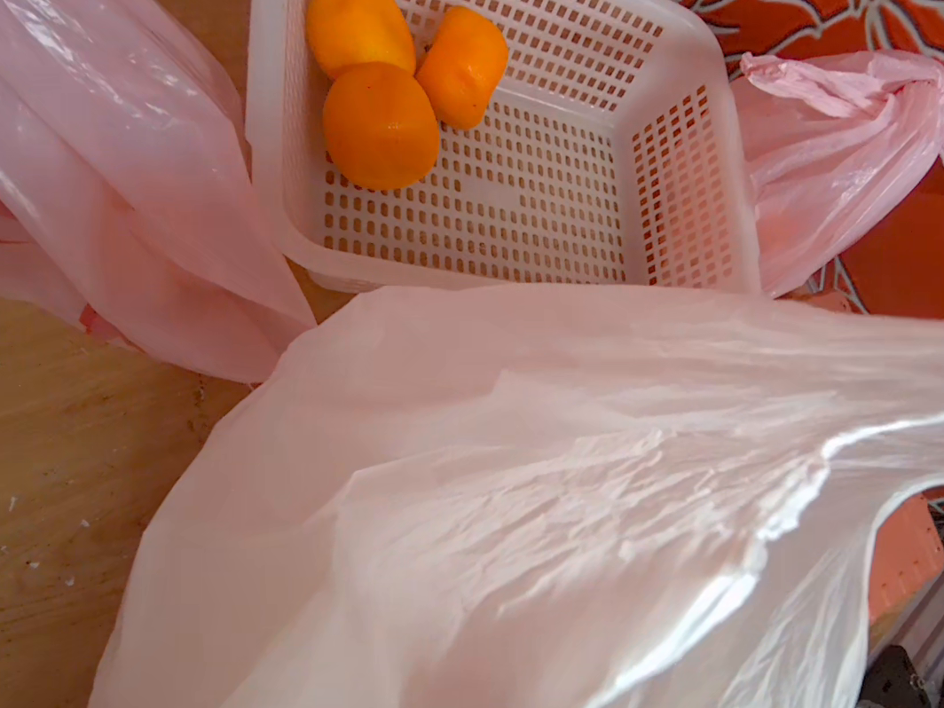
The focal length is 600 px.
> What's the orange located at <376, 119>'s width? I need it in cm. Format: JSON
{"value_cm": 7.1}
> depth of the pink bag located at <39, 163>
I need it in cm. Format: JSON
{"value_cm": 22.4}
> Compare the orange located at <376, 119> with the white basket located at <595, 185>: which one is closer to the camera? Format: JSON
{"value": "orange"}
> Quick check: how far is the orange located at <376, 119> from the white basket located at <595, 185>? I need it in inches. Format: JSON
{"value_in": 8.8}
